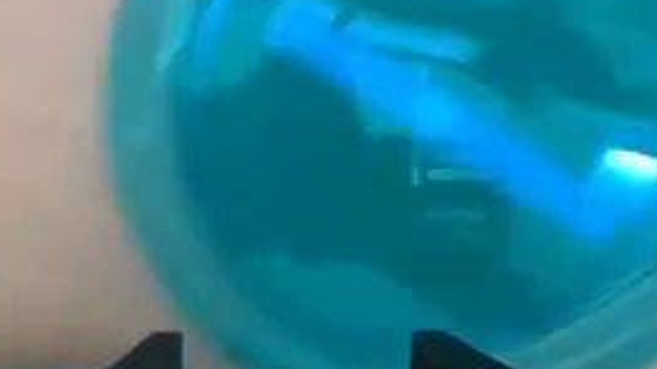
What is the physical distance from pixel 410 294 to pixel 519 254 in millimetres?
28

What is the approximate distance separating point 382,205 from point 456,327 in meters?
0.035

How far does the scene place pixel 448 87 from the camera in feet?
0.663

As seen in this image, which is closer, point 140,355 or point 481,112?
point 140,355

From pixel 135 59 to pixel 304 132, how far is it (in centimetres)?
4.6

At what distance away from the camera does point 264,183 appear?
20.2 cm

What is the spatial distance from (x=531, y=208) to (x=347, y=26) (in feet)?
0.204

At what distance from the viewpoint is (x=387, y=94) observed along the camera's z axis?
0.202m

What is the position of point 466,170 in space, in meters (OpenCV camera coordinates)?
(0.032, -0.003, 0.204)

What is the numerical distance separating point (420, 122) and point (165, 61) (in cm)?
6.4

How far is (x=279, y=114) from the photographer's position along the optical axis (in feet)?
0.660

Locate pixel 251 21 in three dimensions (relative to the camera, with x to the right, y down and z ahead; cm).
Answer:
(-1.9, -3.9, 19.9)

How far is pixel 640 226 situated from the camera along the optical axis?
0.209 m

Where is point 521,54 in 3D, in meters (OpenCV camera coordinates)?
(0.044, -0.030, 0.202)

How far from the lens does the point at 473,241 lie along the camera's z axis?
0.205 metres

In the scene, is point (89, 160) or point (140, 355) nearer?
point (140, 355)

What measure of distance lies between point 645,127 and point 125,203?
5.01 inches

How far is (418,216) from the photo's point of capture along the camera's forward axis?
204mm

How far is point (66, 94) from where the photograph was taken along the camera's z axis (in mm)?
201

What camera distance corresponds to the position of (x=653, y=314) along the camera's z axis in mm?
212
